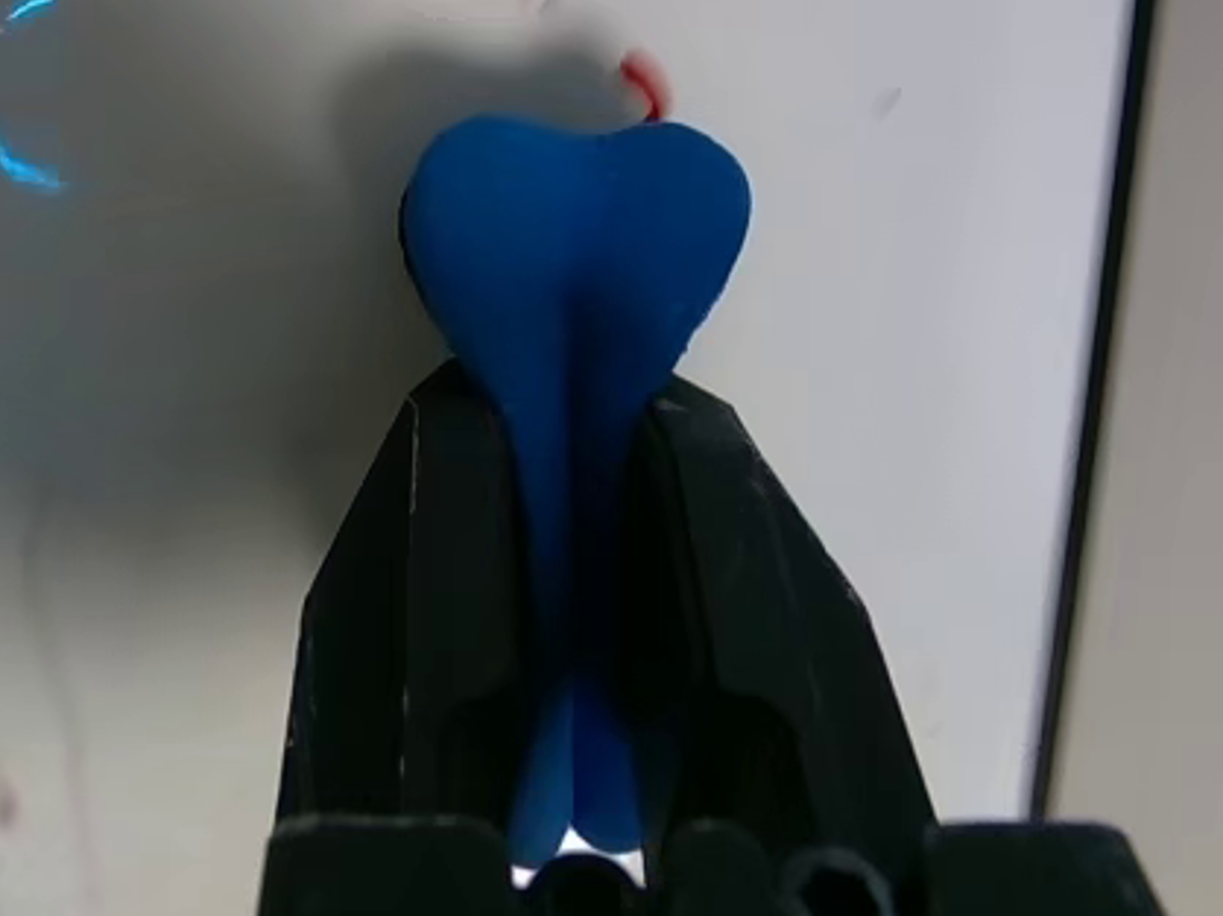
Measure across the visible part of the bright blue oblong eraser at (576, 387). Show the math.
Real span ≈ 6.9 cm
Endpoints: (576, 130), (576, 826)
Span in pixels = 826 − 130 = 696 px
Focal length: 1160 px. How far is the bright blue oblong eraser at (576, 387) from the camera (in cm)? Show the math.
Distance from the camera = focal length × real span / span in pixels = 1160 × 6.9 / 696 = 11.5 cm
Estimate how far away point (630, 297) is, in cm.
11.5
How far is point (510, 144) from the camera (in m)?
0.117
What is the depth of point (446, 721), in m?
0.077
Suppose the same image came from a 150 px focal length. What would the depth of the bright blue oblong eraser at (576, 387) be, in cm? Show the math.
Distance from the camera = focal length × real span / span in pixels = 150 × 6.9 / 696 = 1.5 cm
